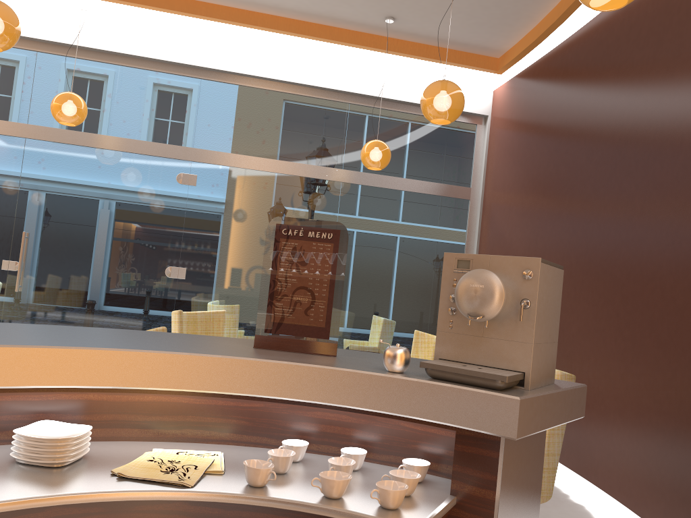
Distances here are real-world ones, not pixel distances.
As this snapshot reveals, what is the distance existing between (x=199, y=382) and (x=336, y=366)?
361mm

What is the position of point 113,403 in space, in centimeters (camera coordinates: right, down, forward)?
(-65, 40, 167)

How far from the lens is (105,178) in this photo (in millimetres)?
6202

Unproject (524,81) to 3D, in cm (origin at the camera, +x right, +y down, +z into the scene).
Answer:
(187, -186, 625)

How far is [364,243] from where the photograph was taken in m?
6.74

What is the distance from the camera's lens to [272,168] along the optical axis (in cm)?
654

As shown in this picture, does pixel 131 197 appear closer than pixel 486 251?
Yes

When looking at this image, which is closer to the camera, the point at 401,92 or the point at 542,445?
the point at 542,445

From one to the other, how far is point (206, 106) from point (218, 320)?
8.25 feet

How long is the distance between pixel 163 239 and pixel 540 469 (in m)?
5.25

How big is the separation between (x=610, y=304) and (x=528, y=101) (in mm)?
2647

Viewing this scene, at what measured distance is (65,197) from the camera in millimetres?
6121

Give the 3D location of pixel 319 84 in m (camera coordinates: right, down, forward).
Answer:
(-0.29, -1.92, 6.60)

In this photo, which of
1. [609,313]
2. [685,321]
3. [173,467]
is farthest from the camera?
[609,313]

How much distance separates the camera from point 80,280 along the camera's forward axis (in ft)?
20.1

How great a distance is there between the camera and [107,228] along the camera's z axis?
6193mm

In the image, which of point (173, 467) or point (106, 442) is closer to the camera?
point (173, 467)

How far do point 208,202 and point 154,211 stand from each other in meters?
0.57

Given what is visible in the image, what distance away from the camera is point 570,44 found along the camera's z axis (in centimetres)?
540

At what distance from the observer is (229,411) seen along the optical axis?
1.75 meters

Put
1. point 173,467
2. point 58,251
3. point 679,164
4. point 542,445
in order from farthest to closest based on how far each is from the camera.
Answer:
point 58,251
point 679,164
point 542,445
point 173,467

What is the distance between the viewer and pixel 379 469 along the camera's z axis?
1.67 metres

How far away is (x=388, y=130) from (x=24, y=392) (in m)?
5.81
